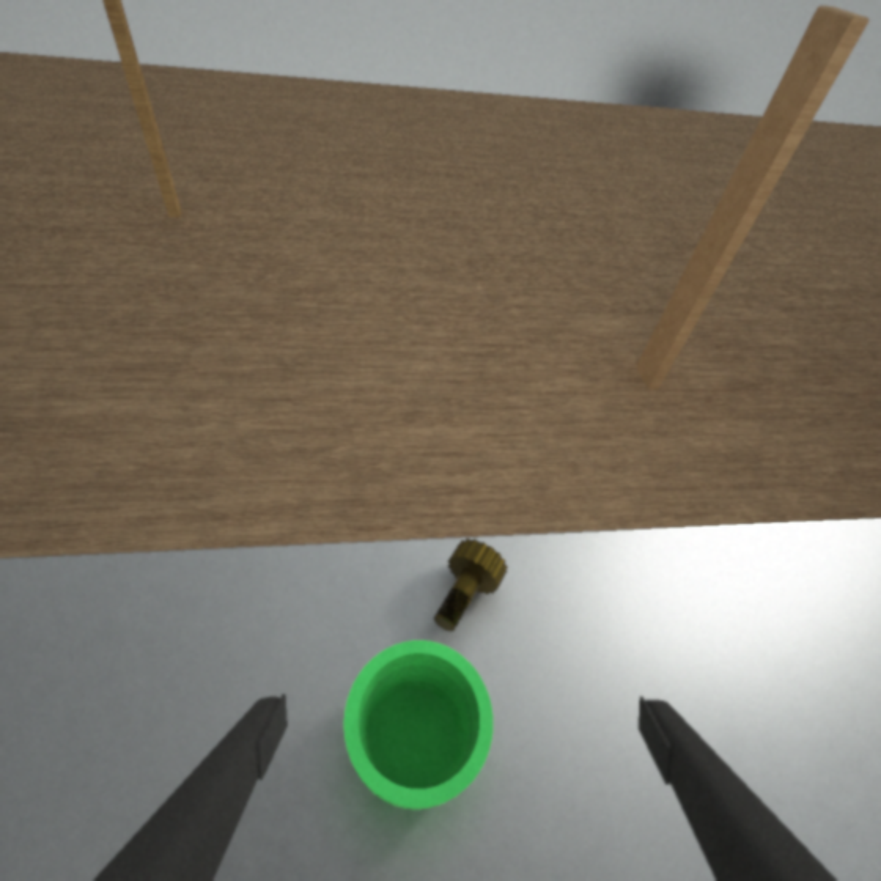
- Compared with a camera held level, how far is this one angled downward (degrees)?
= 48
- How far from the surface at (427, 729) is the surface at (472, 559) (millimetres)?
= 63
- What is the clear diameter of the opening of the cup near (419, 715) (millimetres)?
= 38
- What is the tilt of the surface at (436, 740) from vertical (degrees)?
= 90
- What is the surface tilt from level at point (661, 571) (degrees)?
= 0
